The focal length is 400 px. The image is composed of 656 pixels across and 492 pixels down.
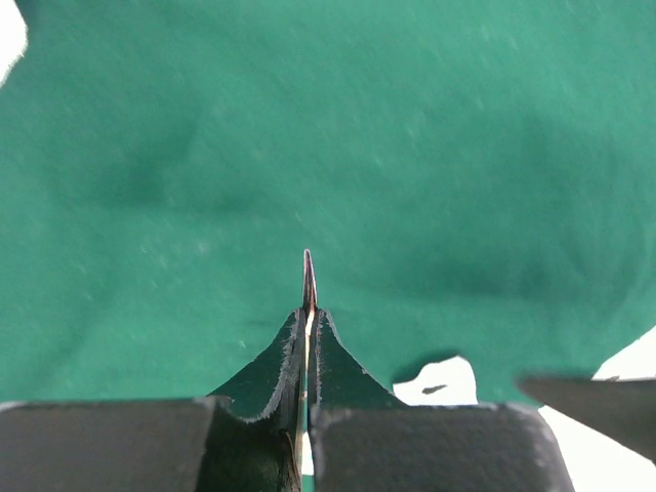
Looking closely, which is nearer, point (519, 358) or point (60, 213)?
point (60, 213)

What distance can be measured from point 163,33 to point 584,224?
23.8cm

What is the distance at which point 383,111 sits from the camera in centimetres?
17.4

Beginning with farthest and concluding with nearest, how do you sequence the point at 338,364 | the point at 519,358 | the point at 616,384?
the point at 519,358, the point at 616,384, the point at 338,364

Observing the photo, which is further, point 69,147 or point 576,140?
point 576,140

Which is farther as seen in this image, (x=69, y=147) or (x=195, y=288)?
(x=195, y=288)

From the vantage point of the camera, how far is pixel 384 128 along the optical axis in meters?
0.178

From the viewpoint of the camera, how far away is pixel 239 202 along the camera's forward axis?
18.0cm

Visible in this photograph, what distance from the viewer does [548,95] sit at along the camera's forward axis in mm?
188

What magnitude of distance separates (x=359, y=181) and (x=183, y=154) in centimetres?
7.8

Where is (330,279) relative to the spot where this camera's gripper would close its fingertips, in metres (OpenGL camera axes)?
(0.006, 0.009, -0.065)

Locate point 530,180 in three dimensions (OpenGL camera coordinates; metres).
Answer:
(0.104, 0.036, -0.210)

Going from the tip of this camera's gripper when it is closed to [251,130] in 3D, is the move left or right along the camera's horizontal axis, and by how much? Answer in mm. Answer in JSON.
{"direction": "left", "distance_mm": 26}

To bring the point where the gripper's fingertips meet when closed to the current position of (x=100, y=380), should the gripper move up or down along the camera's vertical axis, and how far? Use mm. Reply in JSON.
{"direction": "down", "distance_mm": 46}

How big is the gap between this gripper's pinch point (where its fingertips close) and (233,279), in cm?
6.7

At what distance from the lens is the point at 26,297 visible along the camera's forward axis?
0.180 m

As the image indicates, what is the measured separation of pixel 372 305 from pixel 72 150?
16.1 cm

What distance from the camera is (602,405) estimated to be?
18.5 centimetres

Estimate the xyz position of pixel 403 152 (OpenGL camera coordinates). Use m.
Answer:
(0.032, 0.045, -0.186)

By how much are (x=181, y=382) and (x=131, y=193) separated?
116 mm

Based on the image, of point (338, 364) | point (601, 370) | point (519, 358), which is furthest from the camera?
point (601, 370)

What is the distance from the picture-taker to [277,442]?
51mm

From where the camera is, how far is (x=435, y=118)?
0.181 metres

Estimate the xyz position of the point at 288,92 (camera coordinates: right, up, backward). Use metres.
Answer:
(-0.019, 0.064, -0.162)

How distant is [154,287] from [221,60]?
0.356ft

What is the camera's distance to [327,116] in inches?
6.69

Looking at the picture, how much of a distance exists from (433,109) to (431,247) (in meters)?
0.073
